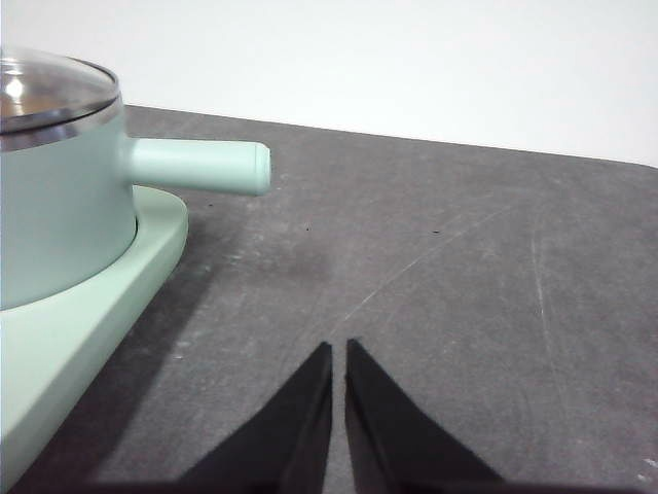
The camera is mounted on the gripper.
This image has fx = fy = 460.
### Quick one: point column 291, row 65 or point column 358, row 204, which is farther out from the camera?
Farther: point column 291, row 65

### Quick one: point column 194, row 219 or point column 300, row 429, which is farther out from the camera?
Farther: point column 194, row 219

### Quick one: point column 120, row 35 or point column 529, row 387, which is farther out from the camera?
Farther: point column 120, row 35

### For this image, determine the depth of point column 560, row 118.
Looks like 0.665 m.

